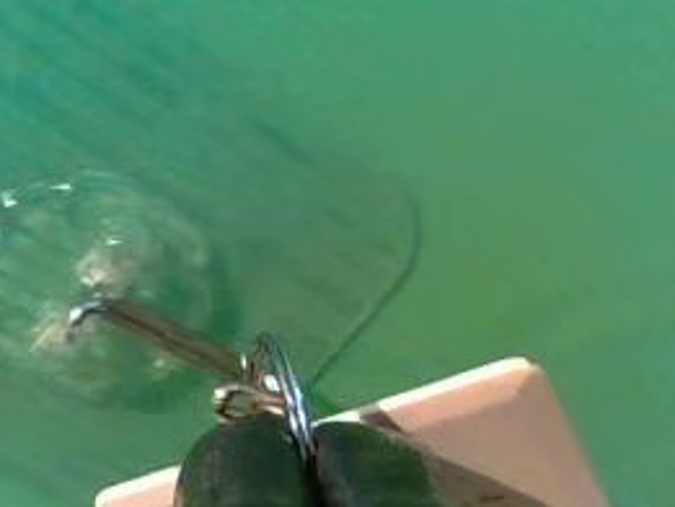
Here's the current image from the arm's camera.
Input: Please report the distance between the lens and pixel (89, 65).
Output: 0.115 meters.
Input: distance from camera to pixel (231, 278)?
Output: It's 0.128 meters away.
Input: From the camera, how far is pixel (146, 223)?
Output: Roughly 0.123 meters.
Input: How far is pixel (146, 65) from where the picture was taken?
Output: It's roughly 0.116 meters from the lens.
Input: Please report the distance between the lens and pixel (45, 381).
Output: 0.129 meters.
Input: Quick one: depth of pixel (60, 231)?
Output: Depth: 0.122 meters.
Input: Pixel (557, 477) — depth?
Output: 0.124 meters, roughly.
